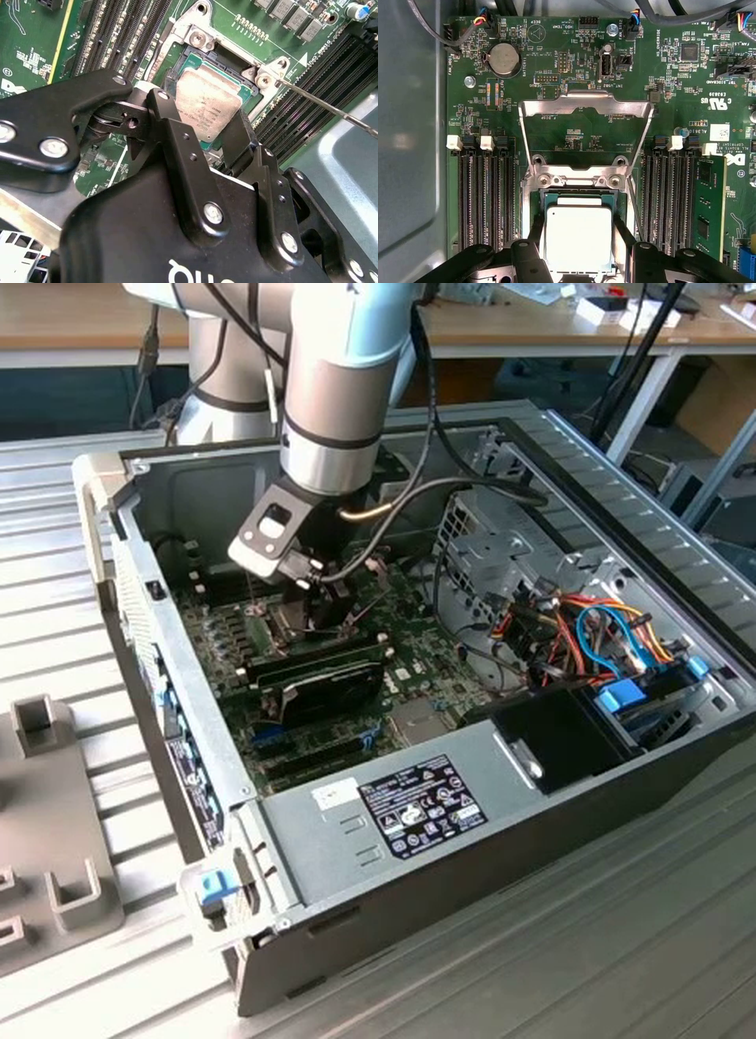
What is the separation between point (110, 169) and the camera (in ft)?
0.622

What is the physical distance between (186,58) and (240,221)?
0.093m

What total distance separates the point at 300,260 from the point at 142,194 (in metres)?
0.052

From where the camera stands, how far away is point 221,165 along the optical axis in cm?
18.7

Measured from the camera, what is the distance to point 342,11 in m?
0.124

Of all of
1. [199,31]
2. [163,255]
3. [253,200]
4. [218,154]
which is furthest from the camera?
[218,154]

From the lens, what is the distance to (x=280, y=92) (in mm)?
150

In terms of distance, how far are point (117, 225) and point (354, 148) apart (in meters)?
0.160

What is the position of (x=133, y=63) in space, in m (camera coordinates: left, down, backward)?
(0.032, -0.045, -0.137)

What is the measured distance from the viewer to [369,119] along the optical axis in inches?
5.97

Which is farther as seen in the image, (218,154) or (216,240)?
(218,154)

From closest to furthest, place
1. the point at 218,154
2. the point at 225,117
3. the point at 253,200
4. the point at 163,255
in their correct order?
the point at 163,255 → the point at 253,200 → the point at 225,117 → the point at 218,154

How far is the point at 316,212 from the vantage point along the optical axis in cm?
10.5

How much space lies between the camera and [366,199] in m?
0.132

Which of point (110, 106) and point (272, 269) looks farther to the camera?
point (110, 106)

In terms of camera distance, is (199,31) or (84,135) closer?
(84,135)

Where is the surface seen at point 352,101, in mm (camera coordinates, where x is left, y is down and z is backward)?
(-111, -26, -156)

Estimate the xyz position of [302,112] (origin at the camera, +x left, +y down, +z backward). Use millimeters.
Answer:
(-78, -19, -159)

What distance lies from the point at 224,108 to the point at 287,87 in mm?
42

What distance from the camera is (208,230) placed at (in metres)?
0.061

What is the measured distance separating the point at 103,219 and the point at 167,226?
17 mm

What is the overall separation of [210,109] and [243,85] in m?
0.024

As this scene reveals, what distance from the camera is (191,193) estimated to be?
0.068 meters
